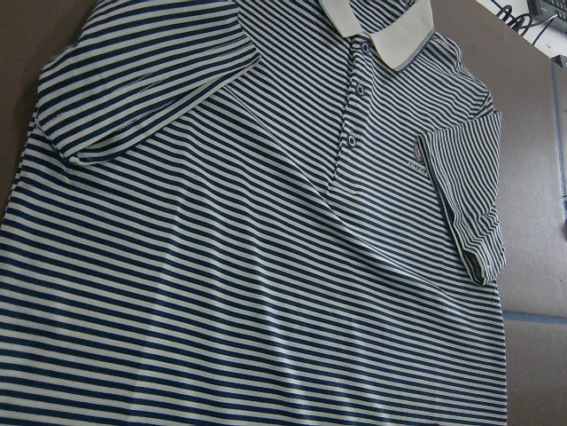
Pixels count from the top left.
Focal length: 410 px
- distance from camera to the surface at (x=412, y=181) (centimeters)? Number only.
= 39.9
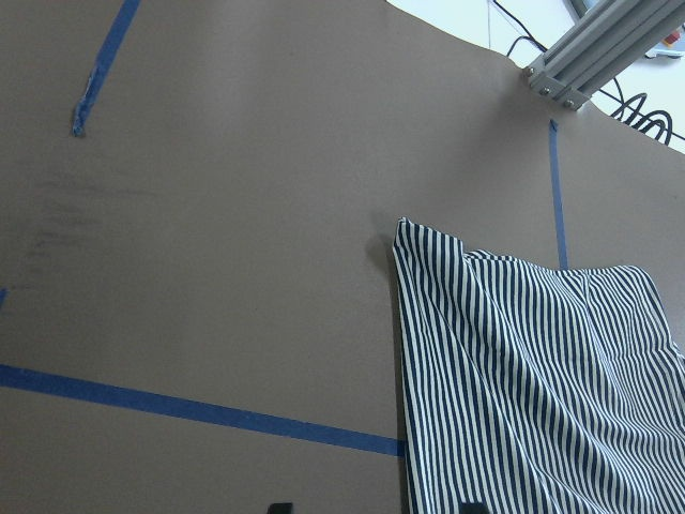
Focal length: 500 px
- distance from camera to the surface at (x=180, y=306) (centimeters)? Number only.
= 29.3
